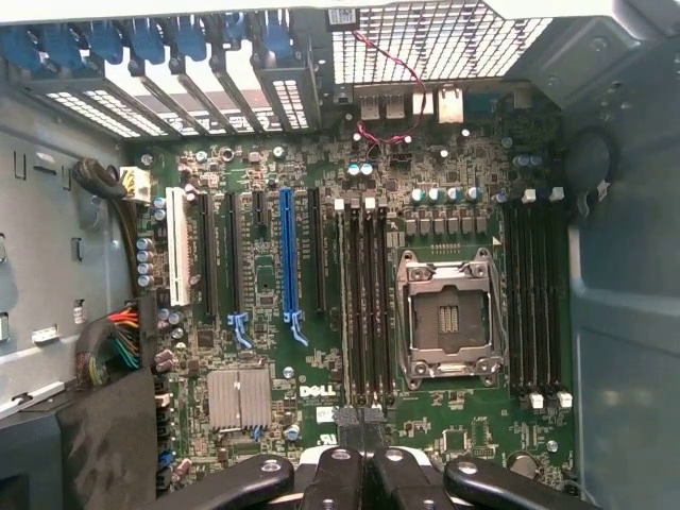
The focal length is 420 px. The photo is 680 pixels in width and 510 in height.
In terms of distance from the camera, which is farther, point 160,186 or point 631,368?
point 160,186

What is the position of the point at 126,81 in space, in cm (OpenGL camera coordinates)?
(-11.1, 9.4, -21.7)

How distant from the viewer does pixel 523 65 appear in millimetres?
259

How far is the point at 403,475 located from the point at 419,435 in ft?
0.81

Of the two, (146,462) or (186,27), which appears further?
(146,462)

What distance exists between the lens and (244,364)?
1.040 ft

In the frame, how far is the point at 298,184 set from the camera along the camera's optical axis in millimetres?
317

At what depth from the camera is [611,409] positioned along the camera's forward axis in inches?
10.71

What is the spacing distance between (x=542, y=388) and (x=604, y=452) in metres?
0.05

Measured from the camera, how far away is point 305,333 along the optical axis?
31.7cm

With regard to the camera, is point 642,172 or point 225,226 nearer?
point 642,172

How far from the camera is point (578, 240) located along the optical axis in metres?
0.31

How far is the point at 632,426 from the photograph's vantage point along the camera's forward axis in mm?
251

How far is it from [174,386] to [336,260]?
156 millimetres

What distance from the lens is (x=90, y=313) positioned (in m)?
0.27

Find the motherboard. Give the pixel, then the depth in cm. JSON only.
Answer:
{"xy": [266, 351], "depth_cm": 31.7}

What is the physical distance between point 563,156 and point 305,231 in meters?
0.20

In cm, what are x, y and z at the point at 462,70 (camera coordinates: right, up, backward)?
(7.9, 12.1, -26.6)
